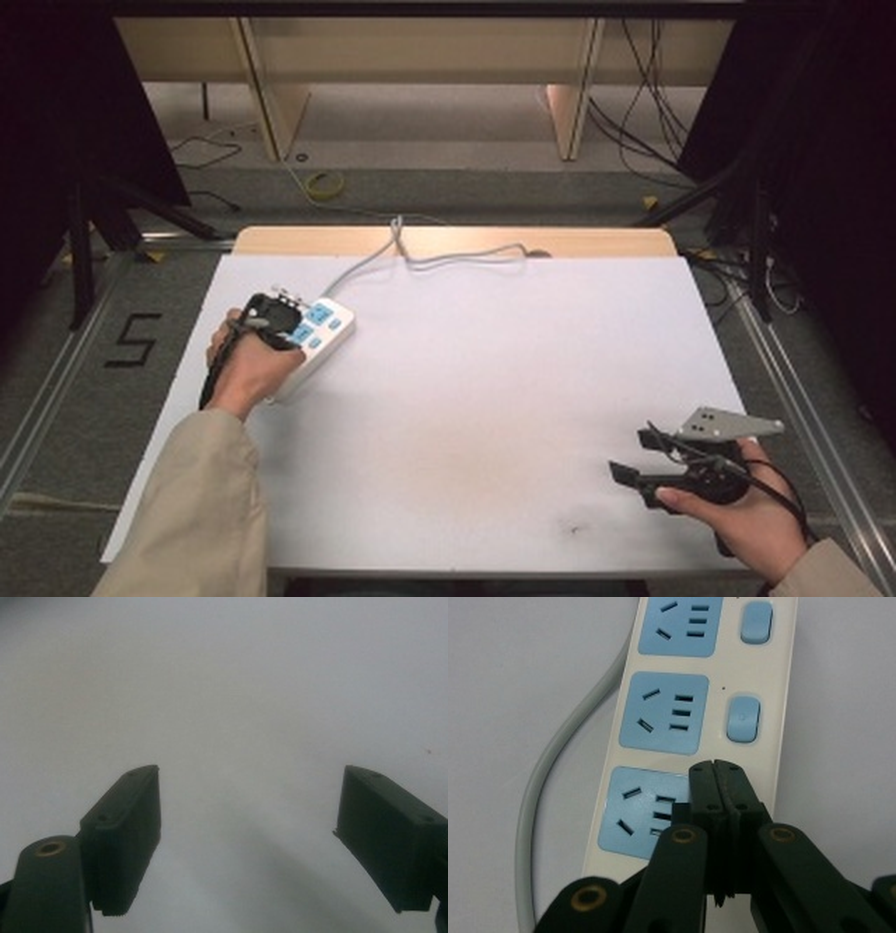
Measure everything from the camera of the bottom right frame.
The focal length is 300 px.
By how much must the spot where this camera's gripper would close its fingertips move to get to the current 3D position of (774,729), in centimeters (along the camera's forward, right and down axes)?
(0.1, 2.3, -2.1)

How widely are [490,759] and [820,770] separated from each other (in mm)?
177

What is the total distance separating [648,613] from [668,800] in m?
0.086

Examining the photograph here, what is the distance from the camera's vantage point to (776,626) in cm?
12.1

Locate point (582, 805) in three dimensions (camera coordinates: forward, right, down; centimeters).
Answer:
(16.0, -4.6, 2.1)

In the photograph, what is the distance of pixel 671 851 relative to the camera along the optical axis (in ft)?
0.215

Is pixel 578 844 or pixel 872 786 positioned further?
pixel 578 844

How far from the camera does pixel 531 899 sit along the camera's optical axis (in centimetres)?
15.5

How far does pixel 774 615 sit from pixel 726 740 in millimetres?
56

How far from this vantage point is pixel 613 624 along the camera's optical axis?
0.584 ft

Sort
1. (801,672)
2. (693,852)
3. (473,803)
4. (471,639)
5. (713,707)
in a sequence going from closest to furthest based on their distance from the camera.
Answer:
(693,852), (713,707), (801,672), (473,803), (471,639)

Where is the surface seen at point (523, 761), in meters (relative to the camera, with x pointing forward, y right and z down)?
(0.175, -0.083, -0.002)

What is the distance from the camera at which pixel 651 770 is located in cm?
12.3

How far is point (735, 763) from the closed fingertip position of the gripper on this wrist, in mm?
12

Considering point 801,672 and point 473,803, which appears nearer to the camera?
point 801,672

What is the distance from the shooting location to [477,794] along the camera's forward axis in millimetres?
178

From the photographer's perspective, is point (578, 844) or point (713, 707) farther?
point (578, 844)

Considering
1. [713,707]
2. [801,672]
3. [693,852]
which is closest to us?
[693,852]

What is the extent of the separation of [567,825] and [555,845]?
12 mm

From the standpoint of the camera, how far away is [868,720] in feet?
0.433

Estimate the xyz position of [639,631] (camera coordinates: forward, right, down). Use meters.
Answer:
(0.138, -0.015, -0.060)

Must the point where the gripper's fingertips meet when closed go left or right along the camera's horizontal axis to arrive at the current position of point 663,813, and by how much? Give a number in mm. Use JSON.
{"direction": "left", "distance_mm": 19}

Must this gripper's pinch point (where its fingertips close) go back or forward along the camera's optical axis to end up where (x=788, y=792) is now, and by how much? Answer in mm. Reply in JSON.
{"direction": "forward", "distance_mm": 22}

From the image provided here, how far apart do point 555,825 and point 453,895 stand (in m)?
0.068

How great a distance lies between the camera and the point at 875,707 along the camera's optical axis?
132 millimetres

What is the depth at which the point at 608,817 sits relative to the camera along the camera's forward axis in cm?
12.3

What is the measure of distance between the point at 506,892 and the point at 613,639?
0.487 ft
